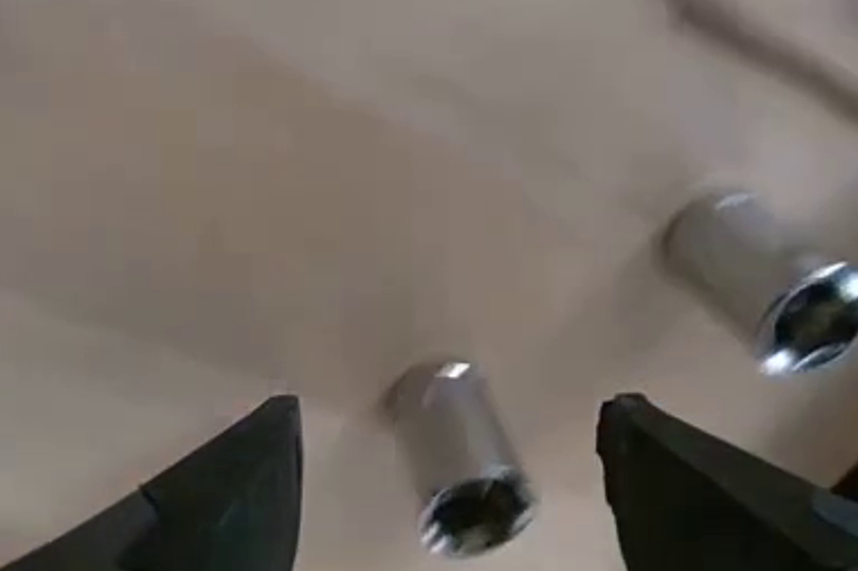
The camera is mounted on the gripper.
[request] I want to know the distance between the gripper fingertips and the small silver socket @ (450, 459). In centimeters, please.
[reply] Around 0.5 cm, I'd say.
